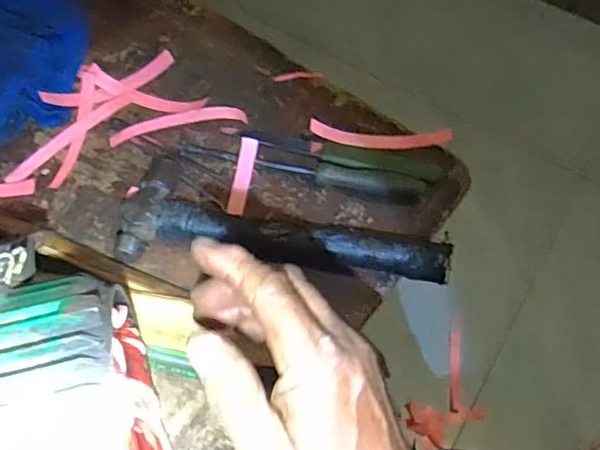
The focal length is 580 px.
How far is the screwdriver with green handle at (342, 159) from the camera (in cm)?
59.0
